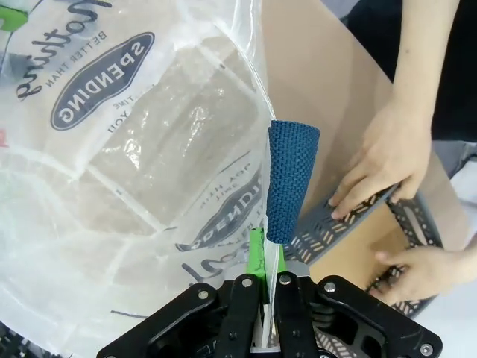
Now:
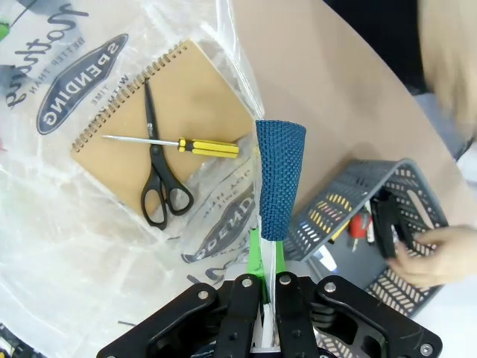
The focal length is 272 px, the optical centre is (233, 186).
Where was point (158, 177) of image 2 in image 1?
moved
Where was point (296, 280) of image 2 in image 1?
on the gripper
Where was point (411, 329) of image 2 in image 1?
on the gripper
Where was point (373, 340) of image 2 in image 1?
on the gripper
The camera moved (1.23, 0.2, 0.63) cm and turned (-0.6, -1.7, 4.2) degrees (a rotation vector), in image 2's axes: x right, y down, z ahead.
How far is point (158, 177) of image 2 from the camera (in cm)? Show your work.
Match in image 1: it moved, so can't triangulate
Depth by eye ≈ 21.8 cm
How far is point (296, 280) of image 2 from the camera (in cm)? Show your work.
Match in image 1: it moves with the camera, so can't triangulate
Depth by eye ≈ 10.2 cm
